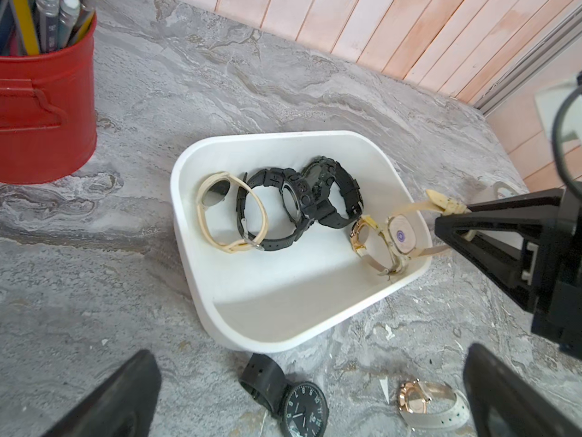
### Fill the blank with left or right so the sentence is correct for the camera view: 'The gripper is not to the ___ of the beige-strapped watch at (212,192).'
Left

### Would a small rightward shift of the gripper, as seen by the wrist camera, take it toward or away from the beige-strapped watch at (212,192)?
Away from

